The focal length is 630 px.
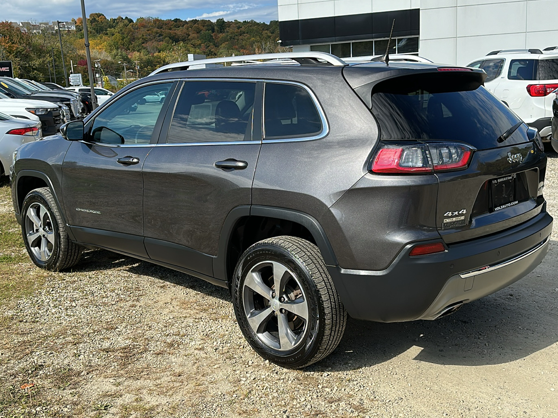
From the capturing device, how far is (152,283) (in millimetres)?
5308

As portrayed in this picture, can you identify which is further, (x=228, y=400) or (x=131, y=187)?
(x=131, y=187)

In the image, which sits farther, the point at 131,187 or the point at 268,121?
the point at 131,187

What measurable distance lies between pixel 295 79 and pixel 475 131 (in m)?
1.06

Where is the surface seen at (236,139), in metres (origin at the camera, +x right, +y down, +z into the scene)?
(-0.26, -0.43, 3.82)

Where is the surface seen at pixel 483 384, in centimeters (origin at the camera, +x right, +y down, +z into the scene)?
(112, 97, 348)

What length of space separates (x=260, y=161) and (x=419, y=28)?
33.8 metres

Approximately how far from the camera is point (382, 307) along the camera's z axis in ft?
10.7

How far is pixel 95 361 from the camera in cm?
385

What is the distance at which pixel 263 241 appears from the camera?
362 centimetres

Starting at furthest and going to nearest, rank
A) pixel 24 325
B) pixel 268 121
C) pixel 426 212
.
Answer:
1. pixel 24 325
2. pixel 268 121
3. pixel 426 212

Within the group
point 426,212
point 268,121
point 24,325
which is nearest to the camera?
point 426,212

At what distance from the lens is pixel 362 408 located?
3.26 meters

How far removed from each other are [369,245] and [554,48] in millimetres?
11647

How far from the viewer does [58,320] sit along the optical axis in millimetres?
4538

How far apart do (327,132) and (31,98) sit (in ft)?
55.6

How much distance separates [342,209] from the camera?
3.22 metres

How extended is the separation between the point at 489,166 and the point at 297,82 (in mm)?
1166

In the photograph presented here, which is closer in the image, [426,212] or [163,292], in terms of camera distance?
[426,212]

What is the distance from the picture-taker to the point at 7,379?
3.63 metres

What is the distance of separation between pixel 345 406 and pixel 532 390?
1024 millimetres

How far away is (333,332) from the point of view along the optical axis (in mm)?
3404

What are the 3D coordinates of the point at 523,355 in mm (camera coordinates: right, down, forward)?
(1471, 886, 3805)
